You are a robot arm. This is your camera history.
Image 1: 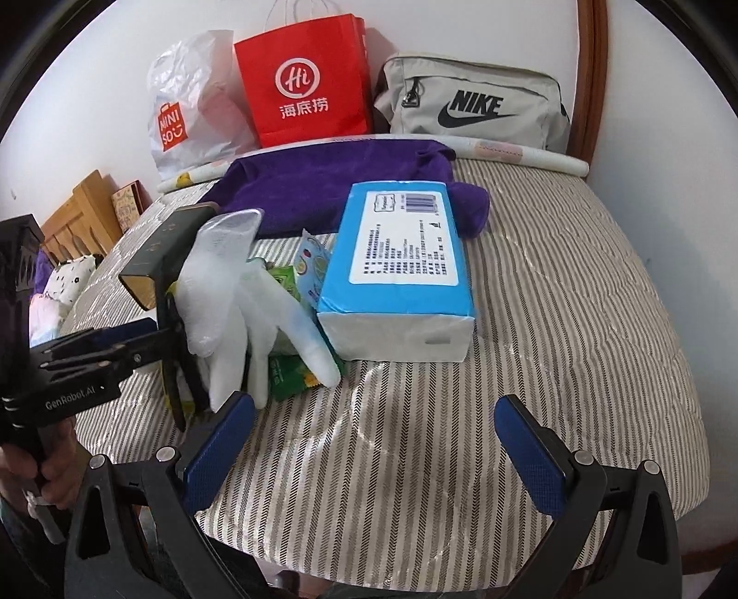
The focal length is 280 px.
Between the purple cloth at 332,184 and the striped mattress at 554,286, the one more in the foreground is the striped mattress.
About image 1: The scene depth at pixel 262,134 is 462 mm.
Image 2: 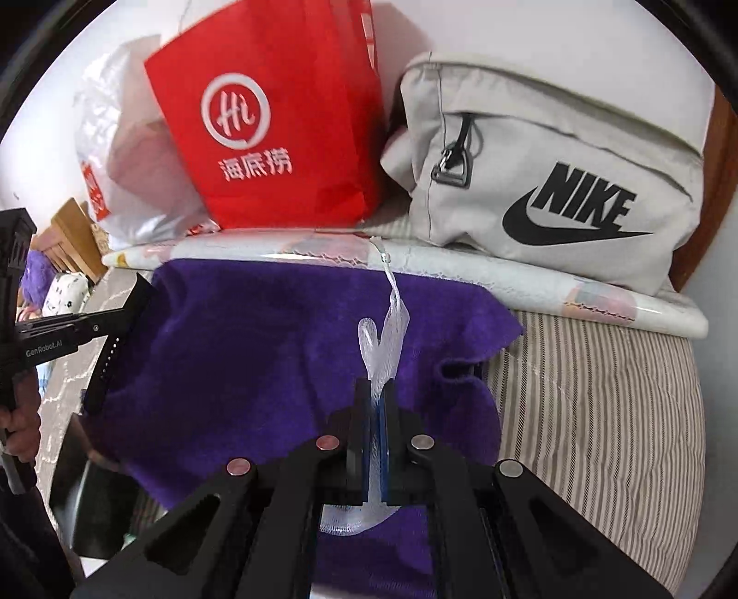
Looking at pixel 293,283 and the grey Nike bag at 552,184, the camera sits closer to the grey Nike bag at 552,184.
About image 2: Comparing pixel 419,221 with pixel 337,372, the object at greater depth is pixel 419,221.
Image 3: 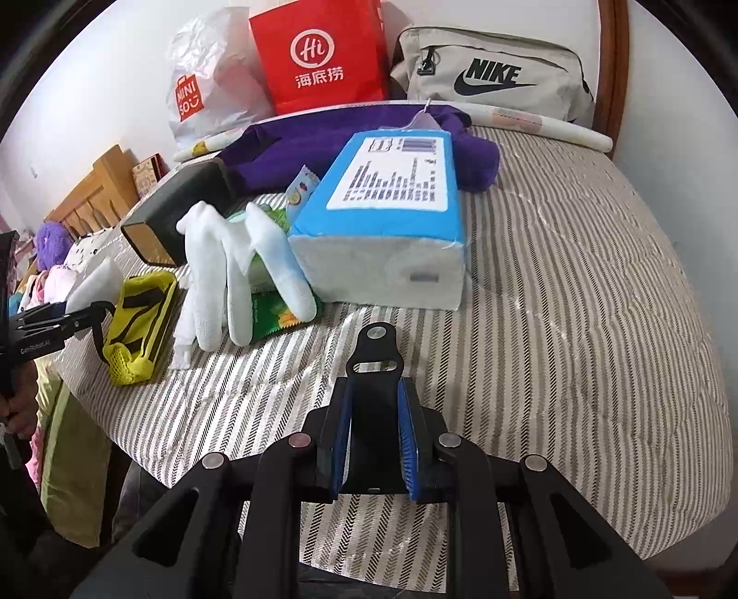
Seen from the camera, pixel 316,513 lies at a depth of 112 mm.
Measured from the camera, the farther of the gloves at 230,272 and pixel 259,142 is pixel 259,142.
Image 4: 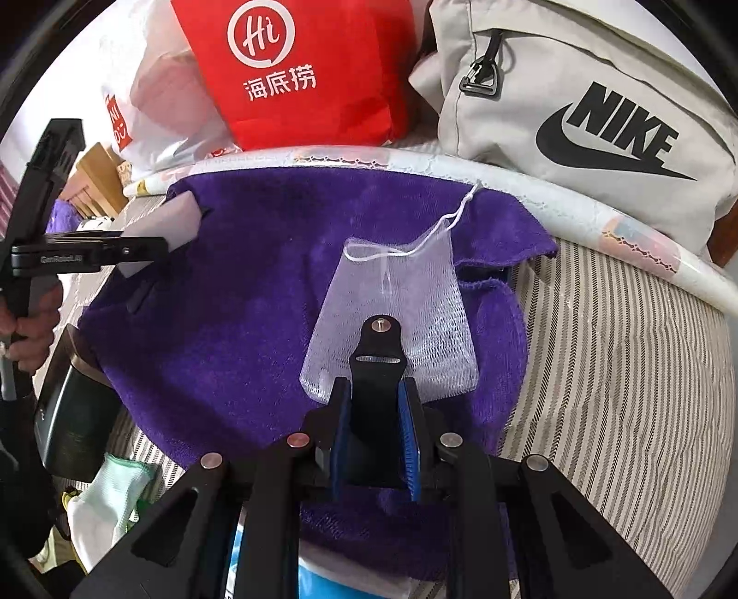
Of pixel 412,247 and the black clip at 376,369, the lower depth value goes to the black clip at 376,369.
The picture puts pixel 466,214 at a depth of 155 mm.
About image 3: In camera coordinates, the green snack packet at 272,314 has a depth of 173 mm.
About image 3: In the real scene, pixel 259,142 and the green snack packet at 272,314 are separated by 388 mm, point to point.
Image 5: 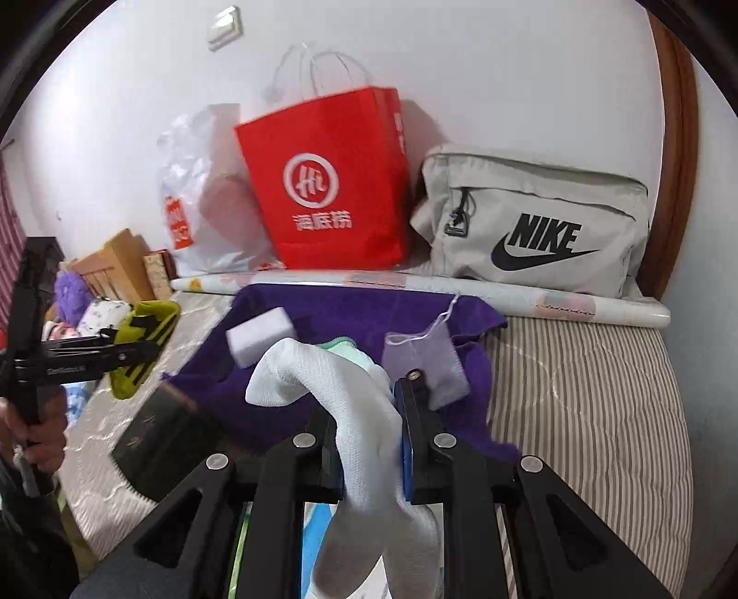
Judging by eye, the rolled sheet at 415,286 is 341 mm from the camera.
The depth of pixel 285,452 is 70 mm.
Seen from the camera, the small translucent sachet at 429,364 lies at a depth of 280 mm.
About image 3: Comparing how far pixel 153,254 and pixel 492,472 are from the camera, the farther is pixel 153,254.
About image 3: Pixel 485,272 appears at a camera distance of 184 mm.
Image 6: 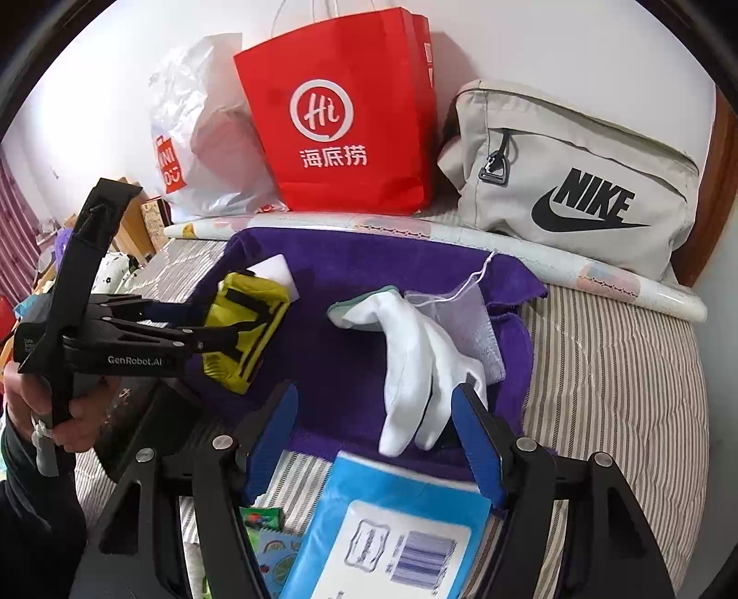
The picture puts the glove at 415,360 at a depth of 168 mm.
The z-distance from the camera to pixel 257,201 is 398 mm.
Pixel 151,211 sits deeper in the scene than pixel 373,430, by 451 mm.
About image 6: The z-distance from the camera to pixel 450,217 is 357 mm.
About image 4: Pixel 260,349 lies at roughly 163 mm from the camera.
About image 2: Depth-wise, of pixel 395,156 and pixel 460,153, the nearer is pixel 460,153.
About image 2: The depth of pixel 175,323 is 248 mm.
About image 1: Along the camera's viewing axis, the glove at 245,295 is 167 mm out.
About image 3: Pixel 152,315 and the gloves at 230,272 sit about 103 mm from each other.
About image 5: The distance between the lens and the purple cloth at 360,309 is 354 mm.
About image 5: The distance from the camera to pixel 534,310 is 304 mm.
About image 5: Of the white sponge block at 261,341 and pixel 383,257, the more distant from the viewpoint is pixel 383,257.
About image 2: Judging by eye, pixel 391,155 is 237 mm from the camera.
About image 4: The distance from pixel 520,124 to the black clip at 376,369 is 192 mm.
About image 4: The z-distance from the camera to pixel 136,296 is 205 mm.
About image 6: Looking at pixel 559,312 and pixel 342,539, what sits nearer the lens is pixel 342,539.
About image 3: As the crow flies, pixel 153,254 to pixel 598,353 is 395 mm.
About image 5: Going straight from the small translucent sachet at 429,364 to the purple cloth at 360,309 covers 118 mm.
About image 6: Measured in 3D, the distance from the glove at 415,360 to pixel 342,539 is 112 mm.
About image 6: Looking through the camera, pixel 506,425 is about 81 mm away.
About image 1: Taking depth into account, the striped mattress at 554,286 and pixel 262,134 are 573 mm apart.
